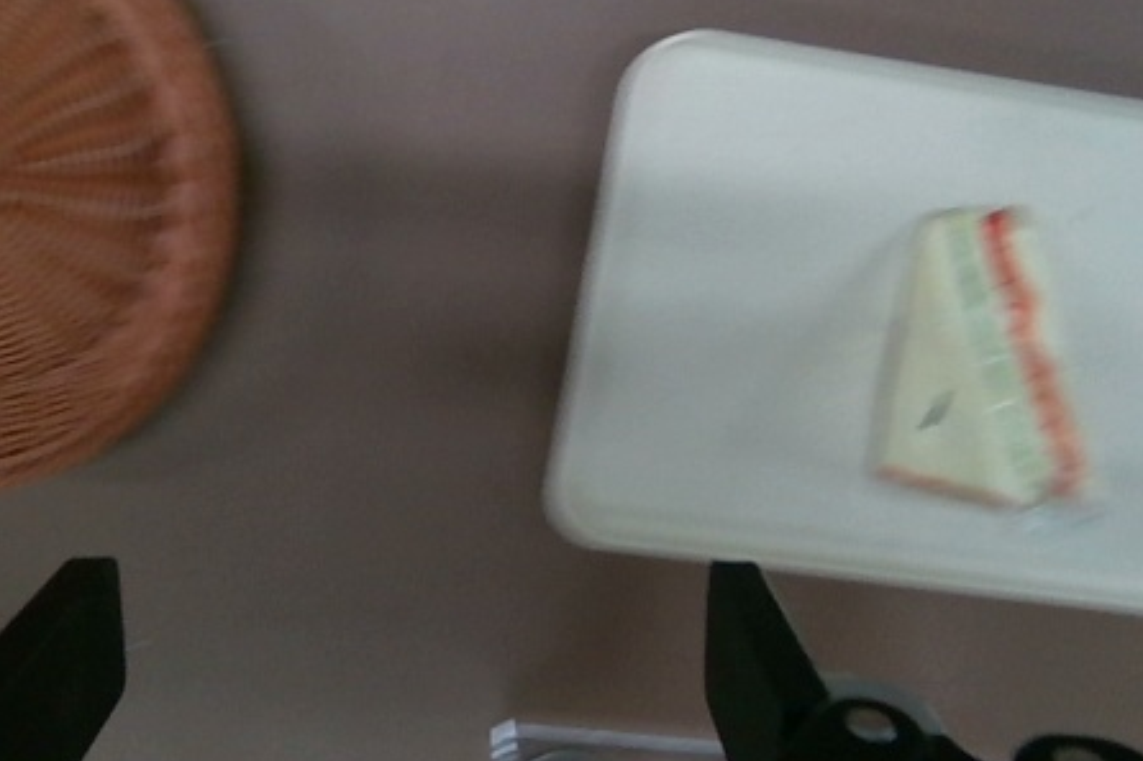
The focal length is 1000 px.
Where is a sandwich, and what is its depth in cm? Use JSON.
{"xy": [982, 365], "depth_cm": 46.0}
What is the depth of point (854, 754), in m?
0.098
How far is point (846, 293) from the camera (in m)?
0.498
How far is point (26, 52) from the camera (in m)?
0.447
